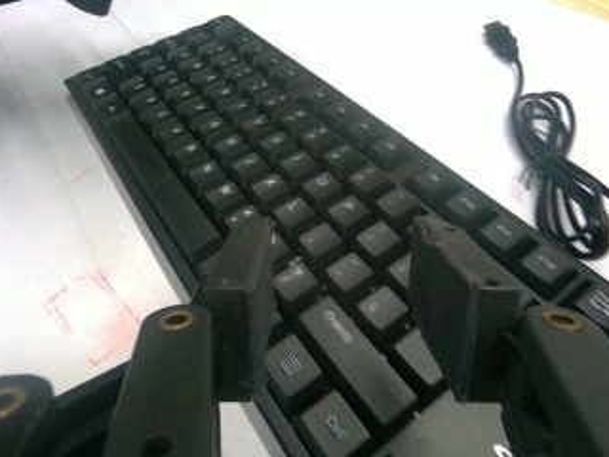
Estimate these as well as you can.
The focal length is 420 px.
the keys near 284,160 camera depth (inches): 8
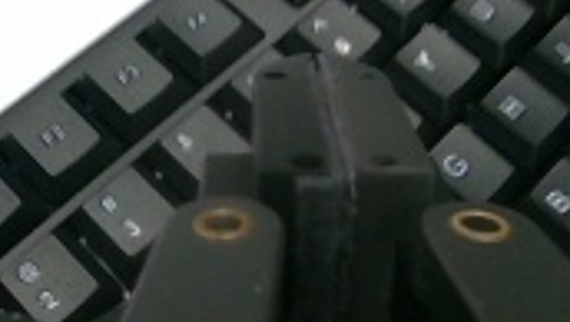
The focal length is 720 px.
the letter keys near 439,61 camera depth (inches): 6
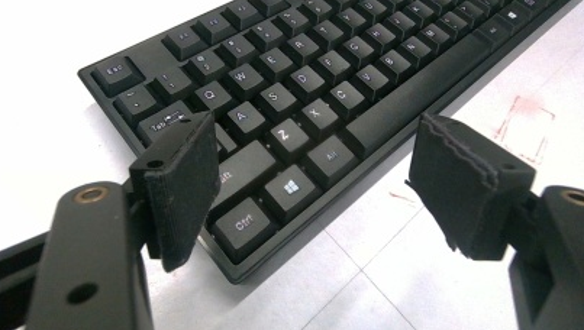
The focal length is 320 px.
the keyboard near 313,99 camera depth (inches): 6
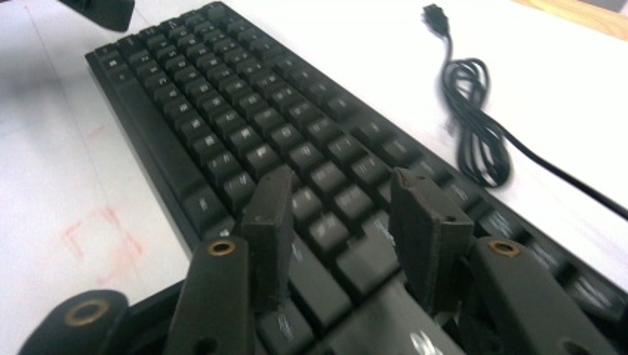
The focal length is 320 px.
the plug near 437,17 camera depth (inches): 11
